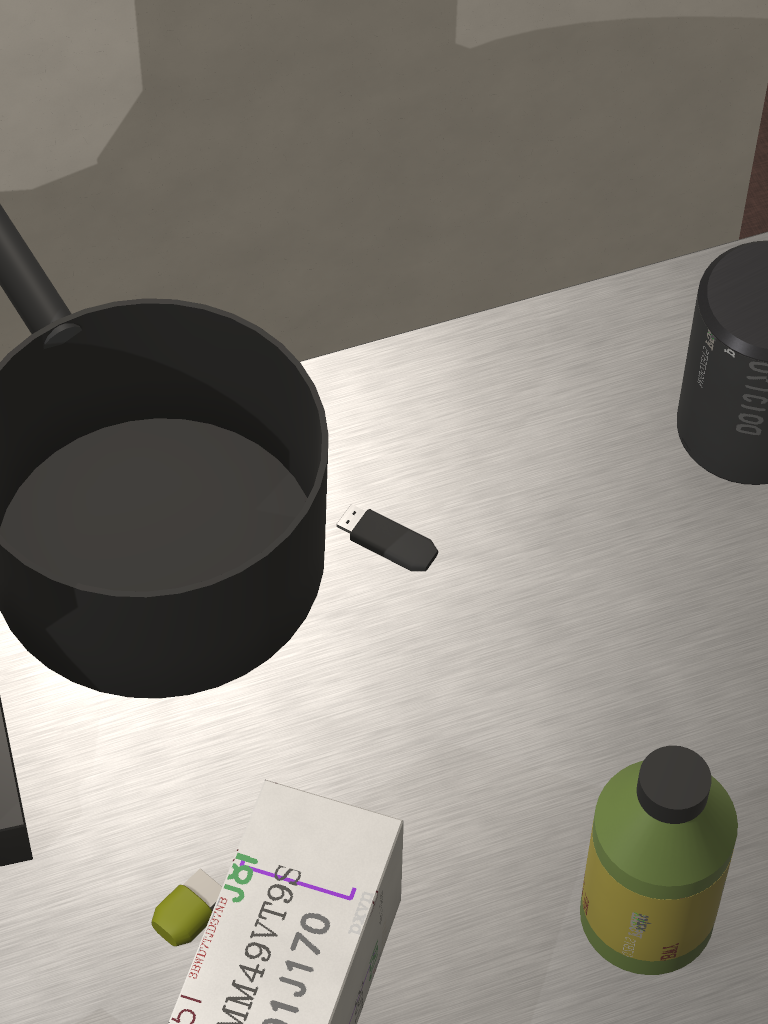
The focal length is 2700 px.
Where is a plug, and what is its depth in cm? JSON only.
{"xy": [388, 539], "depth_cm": 132.8}
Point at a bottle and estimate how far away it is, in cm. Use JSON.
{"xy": [657, 862], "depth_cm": 113.0}
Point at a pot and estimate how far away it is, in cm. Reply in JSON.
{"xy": [154, 488], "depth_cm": 134.8}
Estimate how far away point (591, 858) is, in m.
1.169
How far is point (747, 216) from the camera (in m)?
2.634
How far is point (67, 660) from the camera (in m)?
1.273
